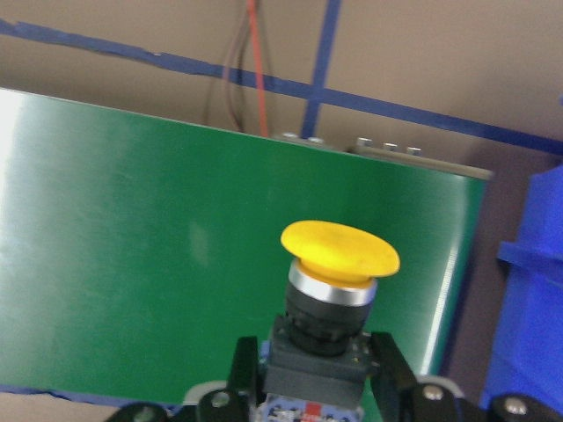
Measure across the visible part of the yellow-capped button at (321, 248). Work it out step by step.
Actual span ≈ 4.0 cm
Edges: (281, 235), (394, 273)
Span in pixels = √((394 − 281)² + (273 − 235)²) = 119 px
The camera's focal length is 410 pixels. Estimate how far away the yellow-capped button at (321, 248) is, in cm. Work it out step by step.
Distance from the camera = focal length × actual span / span in pixels = 410 × 4.0 / 119 = 13.8 cm
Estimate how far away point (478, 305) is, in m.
0.31
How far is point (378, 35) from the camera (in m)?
0.28
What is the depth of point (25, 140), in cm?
19.7
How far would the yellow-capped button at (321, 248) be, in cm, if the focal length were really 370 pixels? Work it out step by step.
Distance from the camera = focal length × actual span / span in pixels = 370 × 4.0 / 119 = 12.4 cm
